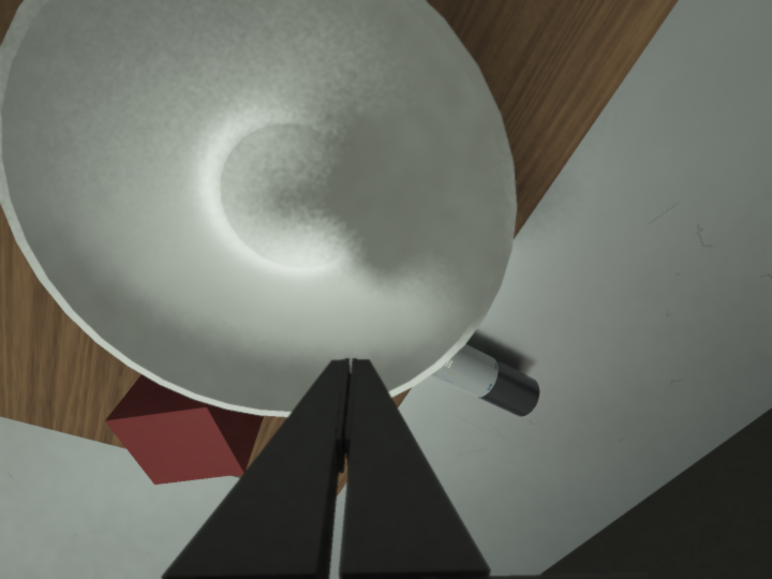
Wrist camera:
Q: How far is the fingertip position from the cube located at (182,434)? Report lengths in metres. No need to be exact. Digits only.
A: 0.09
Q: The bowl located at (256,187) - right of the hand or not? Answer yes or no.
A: no
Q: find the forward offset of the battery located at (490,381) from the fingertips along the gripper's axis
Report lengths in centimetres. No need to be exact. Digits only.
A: 3
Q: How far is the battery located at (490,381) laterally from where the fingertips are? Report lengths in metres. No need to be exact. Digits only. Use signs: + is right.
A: 0.06
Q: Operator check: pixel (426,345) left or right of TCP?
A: right
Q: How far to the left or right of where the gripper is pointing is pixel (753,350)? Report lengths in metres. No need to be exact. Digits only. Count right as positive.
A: 0.20
